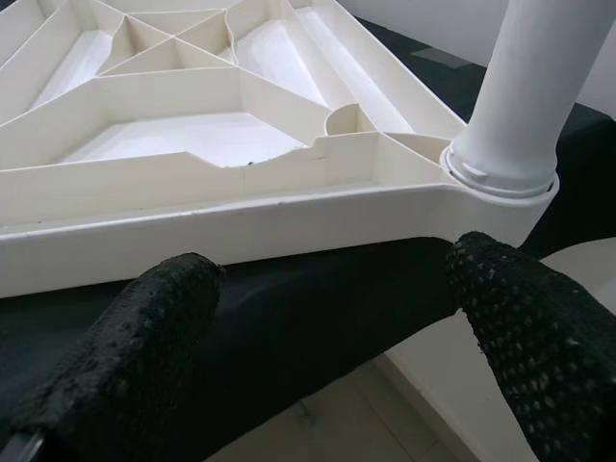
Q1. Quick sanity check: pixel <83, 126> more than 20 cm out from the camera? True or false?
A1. True

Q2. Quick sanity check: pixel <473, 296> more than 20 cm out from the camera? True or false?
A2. False

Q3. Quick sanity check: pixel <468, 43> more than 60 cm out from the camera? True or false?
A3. False

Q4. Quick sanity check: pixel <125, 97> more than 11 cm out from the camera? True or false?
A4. True

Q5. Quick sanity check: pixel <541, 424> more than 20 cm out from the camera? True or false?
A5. False

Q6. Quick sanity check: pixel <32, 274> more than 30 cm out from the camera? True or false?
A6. False

